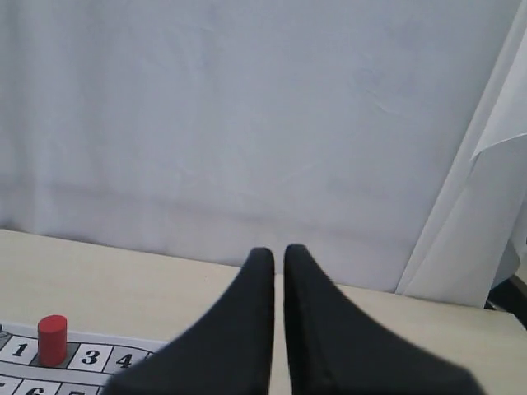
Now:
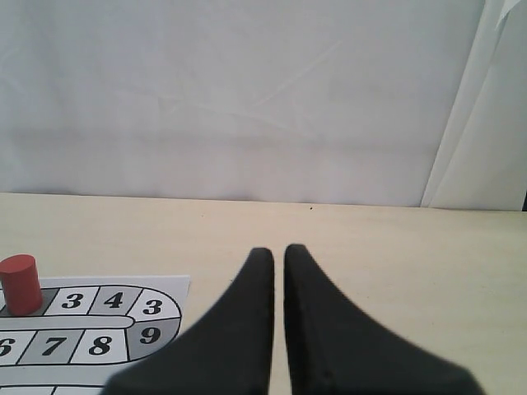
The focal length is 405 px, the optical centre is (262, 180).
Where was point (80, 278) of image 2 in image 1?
[97, 335]
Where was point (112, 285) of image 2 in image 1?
[123, 346]
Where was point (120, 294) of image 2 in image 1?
[130, 355]
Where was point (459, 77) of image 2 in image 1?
[438, 191]
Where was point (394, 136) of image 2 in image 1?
[378, 231]
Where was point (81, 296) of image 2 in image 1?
[98, 353]
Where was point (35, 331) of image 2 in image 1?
[60, 383]
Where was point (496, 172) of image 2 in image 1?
[464, 273]
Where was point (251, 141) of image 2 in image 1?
[254, 219]
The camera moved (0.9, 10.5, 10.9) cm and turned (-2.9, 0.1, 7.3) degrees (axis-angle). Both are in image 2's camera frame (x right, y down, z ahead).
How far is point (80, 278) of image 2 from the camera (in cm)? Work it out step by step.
Same point in image 1: (97, 335)
Lens distortion: small
With the camera's turn undone = (97, 335) rotated by (2.9, -0.1, -7.3) degrees = (119, 331)
Shift in y = 331 - 278 = 53 px
Pixels from centre = 331 - 180 = 151 px
Depth = (focal length · move down - pixels from centre · move ahead) / shift = (405 · 10.5 - 151 · 10.9) / 53 = (4252.5 - 1645.9) / 53 = 2606.6 / 53 = 49.2 cm
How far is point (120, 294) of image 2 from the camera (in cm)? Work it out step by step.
Same point in image 1: (130, 355)
Lens distortion: small
With the camera's turn undone = (130, 355) rotated by (2.9, -0.1, -7.3) degrees = (154, 346)
Shift in y = 346 - 294 = 52 px
Pixels from centre = 346 - 180 = 166 px
Depth = (focal length · move down - pixels from centre · move ahead) / shift = (405 · 10.5 - 166 · 10.9) / 52 = (4252.5 - 1809.4) / 52 = 2443.1 / 52 = 47.0 cm
